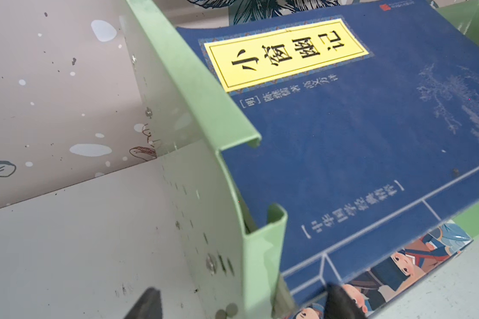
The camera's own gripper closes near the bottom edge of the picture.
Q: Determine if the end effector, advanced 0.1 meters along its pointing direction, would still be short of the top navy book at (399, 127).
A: nope
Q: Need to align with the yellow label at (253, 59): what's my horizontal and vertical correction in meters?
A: 0.01 meters right, then 0.05 meters up
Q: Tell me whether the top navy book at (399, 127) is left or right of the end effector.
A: right
